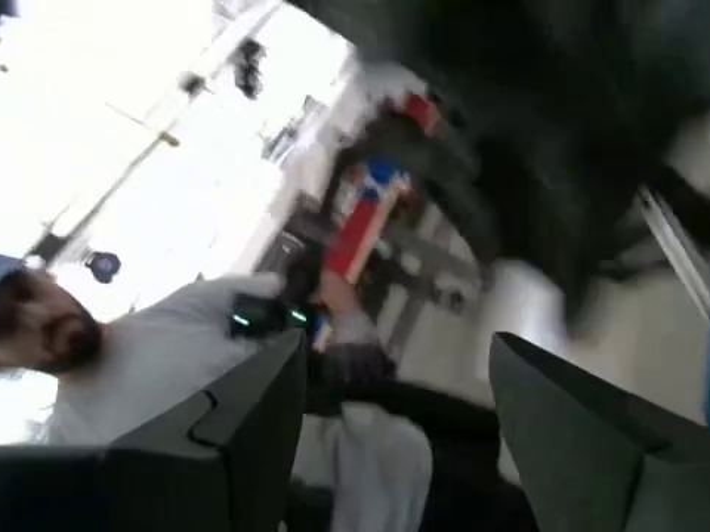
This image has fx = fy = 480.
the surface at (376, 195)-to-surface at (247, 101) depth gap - 0.57 meters.
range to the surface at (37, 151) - 2.49 meters.
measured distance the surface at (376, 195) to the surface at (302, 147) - 1.13 meters.
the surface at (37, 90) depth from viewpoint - 2.56 meters.
